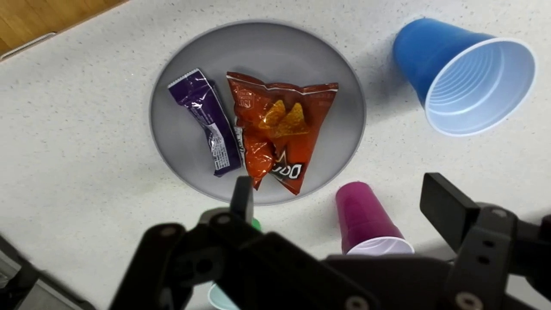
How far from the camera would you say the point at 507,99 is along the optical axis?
28.5 centimetres

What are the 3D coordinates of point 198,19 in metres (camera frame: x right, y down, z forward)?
(-0.082, -0.136, 0.324)

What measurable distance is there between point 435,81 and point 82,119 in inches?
15.26

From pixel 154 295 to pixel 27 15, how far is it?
1313 mm

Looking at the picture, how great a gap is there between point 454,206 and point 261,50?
270 millimetres

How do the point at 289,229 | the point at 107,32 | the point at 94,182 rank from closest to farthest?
the point at 107,32, the point at 94,182, the point at 289,229

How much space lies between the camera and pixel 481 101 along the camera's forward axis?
30.4cm

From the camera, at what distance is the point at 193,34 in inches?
13.11

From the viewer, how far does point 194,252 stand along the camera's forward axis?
0.337ft

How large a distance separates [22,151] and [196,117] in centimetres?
24.5

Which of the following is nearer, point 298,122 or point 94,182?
point 298,122

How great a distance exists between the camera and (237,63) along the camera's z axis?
353 millimetres

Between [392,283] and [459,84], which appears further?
[459,84]

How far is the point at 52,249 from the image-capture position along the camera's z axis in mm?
520

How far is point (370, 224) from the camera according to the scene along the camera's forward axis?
0.397 metres

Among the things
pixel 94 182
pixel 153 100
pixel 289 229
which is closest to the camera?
pixel 153 100

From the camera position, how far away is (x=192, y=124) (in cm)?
39.6

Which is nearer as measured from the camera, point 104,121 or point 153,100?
point 153,100

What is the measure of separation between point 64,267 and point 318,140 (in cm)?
49.7

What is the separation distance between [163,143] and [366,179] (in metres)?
0.297

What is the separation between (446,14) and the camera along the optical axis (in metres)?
0.340

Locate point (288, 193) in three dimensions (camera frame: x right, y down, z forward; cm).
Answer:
(1.5, 6.4, 47.0)

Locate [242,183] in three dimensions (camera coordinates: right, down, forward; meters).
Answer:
(-0.017, 0.016, 0.151)
